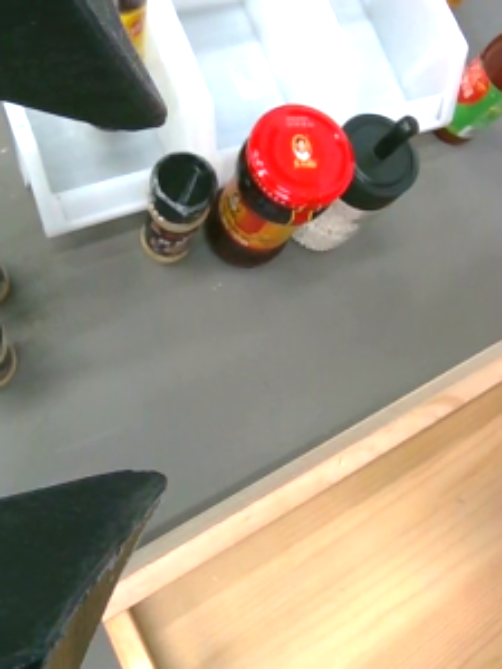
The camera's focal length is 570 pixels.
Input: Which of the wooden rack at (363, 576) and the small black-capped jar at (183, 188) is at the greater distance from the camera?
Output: the wooden rack
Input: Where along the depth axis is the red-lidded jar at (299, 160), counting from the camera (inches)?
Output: about 13.0 in
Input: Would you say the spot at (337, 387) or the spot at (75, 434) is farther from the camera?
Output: the spot at (337, 387)
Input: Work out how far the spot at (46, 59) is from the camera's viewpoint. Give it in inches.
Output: about 4.1 in
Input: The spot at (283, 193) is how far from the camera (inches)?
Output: about 12.8 in
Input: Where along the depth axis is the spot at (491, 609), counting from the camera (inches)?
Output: about 18.0 in
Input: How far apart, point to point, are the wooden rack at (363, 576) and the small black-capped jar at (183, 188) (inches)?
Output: about 12.1 in
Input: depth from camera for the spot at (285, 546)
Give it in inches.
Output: about 16.5 in
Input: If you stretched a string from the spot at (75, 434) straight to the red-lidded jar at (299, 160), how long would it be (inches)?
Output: about 9.3 in
